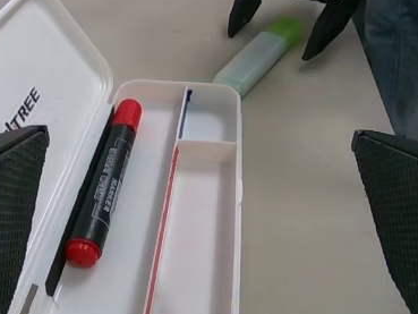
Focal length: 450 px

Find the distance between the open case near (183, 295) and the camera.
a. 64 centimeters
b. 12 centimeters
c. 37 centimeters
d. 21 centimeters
d. 21 centimeters
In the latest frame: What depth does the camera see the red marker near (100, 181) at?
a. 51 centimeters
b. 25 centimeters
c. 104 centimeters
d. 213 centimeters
b. 25 centimeters
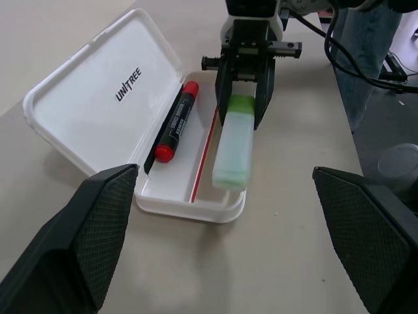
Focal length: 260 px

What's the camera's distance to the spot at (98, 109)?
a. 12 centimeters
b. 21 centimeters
b. 21 centimeters
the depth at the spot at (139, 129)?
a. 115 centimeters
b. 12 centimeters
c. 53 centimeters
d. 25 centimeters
d. 25 centimeters
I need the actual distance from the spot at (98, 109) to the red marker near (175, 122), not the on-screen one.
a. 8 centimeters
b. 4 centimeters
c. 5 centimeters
a. 8 centimeters
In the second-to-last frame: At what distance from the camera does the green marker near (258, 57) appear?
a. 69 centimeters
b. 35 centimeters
b. 35 centimeters
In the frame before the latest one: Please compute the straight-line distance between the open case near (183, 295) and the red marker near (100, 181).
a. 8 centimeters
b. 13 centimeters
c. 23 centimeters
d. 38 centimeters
a. 8 centimeters
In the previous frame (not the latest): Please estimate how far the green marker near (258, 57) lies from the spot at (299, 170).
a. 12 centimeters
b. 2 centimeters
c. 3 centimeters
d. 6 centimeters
a. 12 centimeters
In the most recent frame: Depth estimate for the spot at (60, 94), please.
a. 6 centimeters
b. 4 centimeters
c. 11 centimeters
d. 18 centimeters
d. 18 centimeters
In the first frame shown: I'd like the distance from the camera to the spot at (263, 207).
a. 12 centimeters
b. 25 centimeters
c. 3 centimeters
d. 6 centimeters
b. 25 centimeters
